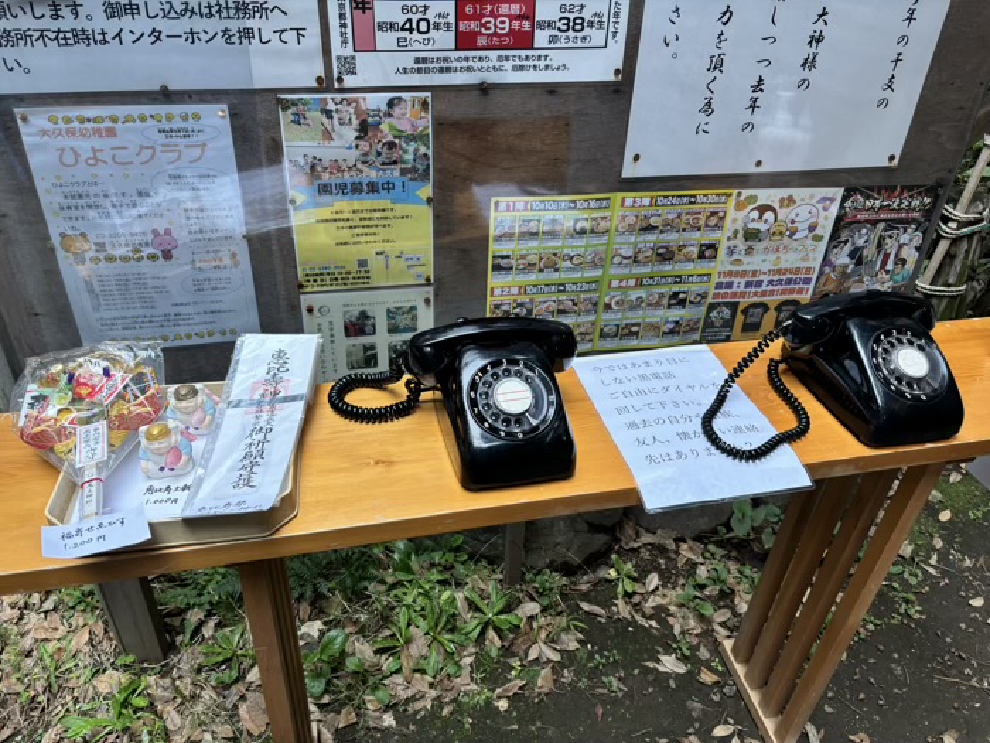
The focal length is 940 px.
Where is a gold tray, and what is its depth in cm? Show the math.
Pixel: (195, 524)
Endpoints: (45, 515), (297, 513)
Apparent size = √((297 − 45)² + (515 − 513)²) = 252 px
Physical size ≈ 25.3 cm
Distance from the camera = focal length × physical size / apparent size = 940 × 25.3 / 252 = 94.4 cm
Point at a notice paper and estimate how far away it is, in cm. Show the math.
Pixel: (673, 429)
Endpoints: (580, 358), (804, 488)
Apparent size = √((804 − 580)² + (488 − 358)²) = 259 px
Physical size ≈ 31.0 cm
Distance from the camera = focal length × physical size / apparent size = 940 × 31.0 / 259 = 112.5 cm
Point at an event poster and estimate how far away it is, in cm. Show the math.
Pixel: (610, 265)
Endpoints: (491, 265), (714, 265)
Apparent size = 714 − 491 = 223 px
Physical size ≈ 34.5 cm
Distance from the camera = focal length × physical size / apparent size = 940 × 34.5 / 223 = 145.4 cm
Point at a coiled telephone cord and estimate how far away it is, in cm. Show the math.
Pixel: (779, 394)
Endpoints: (740, 459), (779, 330)
Apparent size = √((779 − 740)² + (459 − 330)²) = 135 px
Physical size ≈ 16.2 cm
Distance from the camera = focal length × physical size / apparent size = 940 × 16.2 / 135 = 112.8 cm
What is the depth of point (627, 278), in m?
1.471
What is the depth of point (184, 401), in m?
1.017
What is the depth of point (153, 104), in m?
1.169
